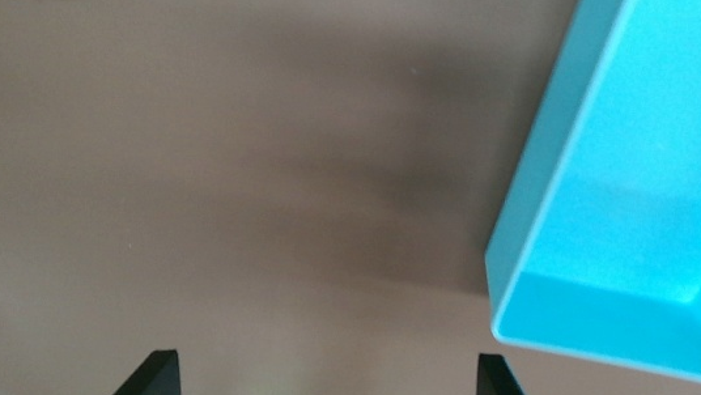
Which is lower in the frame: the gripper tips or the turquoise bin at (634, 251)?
the gripper tips

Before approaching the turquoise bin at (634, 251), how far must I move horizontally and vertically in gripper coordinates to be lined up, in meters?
0.273 m right / 0.044 m down

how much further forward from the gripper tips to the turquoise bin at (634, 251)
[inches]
12.5 in

